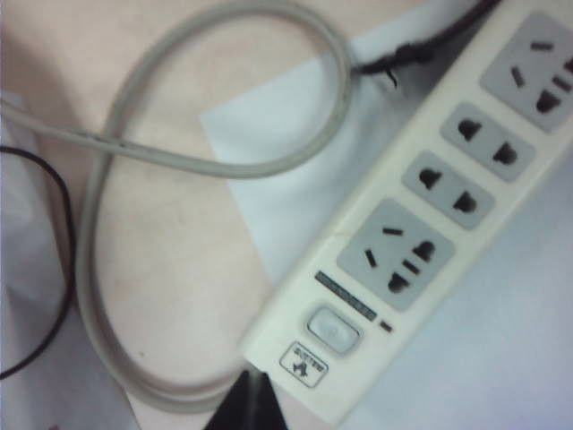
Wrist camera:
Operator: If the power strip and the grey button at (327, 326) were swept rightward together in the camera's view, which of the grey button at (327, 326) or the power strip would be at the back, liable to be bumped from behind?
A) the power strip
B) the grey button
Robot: B
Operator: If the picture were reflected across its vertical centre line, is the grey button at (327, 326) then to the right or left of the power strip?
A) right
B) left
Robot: A
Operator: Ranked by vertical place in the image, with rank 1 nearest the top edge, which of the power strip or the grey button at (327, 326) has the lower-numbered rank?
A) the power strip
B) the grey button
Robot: A
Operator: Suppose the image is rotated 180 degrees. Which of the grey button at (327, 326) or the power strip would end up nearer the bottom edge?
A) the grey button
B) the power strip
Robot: B
